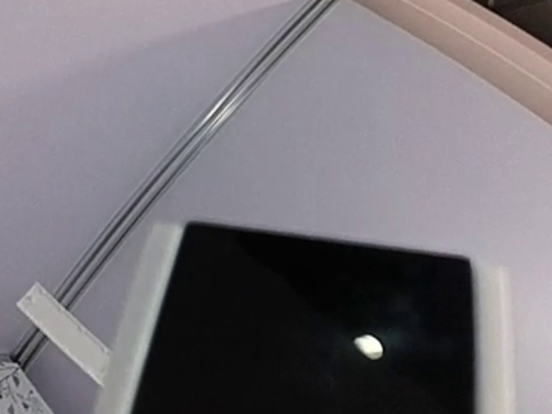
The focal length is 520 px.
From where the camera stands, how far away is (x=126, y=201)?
88.8 centimetres

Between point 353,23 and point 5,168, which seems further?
point 353,23

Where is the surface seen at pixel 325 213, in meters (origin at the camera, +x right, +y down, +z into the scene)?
(0.081, 0.011, 0.832)

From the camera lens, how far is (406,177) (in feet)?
2.685

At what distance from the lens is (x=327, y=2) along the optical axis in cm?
94.2

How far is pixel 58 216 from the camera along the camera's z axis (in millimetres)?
765

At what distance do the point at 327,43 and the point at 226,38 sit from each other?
0.207 metres

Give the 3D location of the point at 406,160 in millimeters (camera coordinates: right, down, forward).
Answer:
(213, -77, 827)

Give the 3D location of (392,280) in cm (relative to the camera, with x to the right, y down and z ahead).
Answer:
(1.4, 0.9, 6.3)

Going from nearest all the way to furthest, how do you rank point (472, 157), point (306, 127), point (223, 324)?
1. point (223, 324)
2. point (472, 157)
3. point (306, 127)

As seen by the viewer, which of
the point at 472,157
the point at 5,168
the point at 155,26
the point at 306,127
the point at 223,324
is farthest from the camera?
the point at 306,127

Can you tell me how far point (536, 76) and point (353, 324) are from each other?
102.67 inches

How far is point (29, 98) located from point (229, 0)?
0.349 meters

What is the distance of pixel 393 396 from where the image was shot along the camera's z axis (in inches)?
2.16

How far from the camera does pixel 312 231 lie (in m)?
0.829

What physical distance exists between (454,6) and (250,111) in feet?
6.471

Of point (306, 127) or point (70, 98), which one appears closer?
point (70, 98)

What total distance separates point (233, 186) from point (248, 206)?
47mm

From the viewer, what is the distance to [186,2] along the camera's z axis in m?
0.705

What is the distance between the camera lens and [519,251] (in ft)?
2.425

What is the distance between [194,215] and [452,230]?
1.421 feet

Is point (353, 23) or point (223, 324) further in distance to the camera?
point (353, 23)

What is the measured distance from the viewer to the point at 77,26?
587mm
